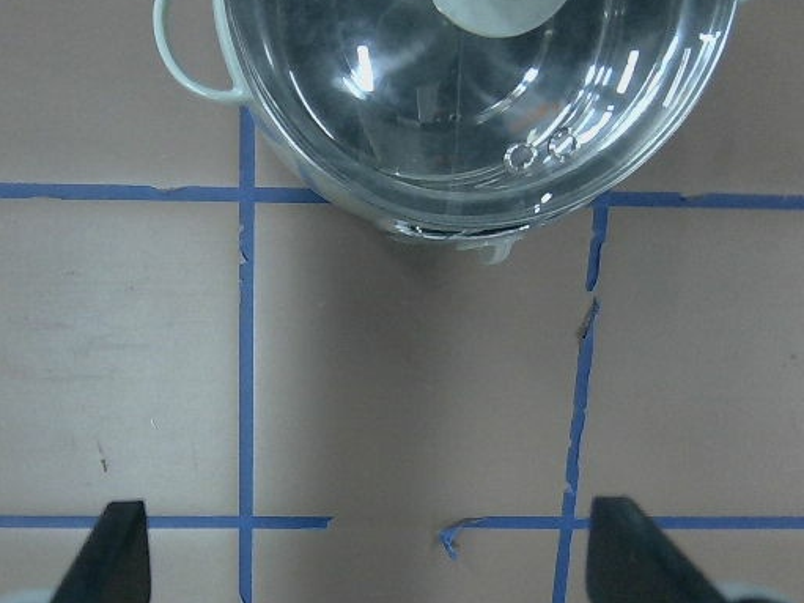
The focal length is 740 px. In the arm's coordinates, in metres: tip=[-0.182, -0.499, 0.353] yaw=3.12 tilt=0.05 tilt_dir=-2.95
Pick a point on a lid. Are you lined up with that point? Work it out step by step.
Lid: at (460, 129)
Where the gripper would land: (319, 296)
Gap right in the image ≈ 0.084 m
Gap up in the image ≈ 0.105 m
Image right, in the arm's axes = (cos(yaw), sin(yaw)) = (cos(3.12), sin(3.12)) = (-1.000, 0.022)
Image up, in the arm's axes = (-sin(yaw), cos(yaw)) = (-0.022, -1.000)
Move = gap right × image right + gap up × image up = 0.084 × (-1.000, 0.022) + 0.105 × (-0.022, -1.000) = (-0.086, -0.103) m
New position = tip + move = (-0.182, -0.499) + (-0.086, -0.103) = (-0.268, -0.602) m
Distance to move = √((-0.086)² + (-0.103)²) = 0.134 m
Lined up (within 0.02 m)? 0.134 ≥ 0.02, so no
